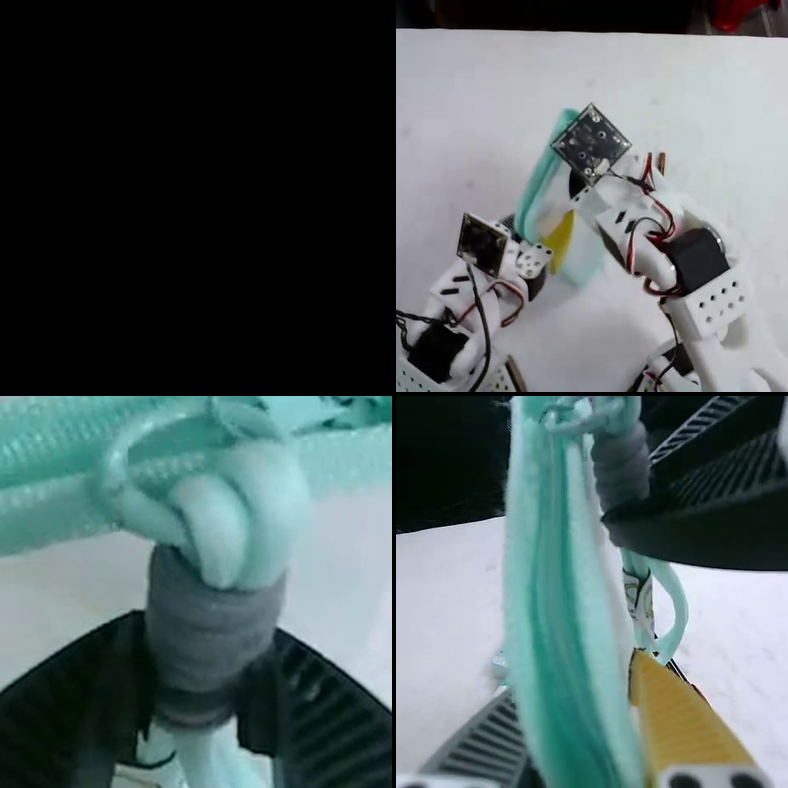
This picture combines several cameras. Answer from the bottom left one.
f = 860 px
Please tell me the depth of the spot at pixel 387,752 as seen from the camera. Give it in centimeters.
10 centimeters
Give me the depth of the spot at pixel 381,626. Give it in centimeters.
34 centimeters
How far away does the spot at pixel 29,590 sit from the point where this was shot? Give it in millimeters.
314 millimeters
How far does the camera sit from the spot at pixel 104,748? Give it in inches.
4 inches
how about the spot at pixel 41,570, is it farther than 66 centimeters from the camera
no
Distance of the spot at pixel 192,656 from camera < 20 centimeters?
yes
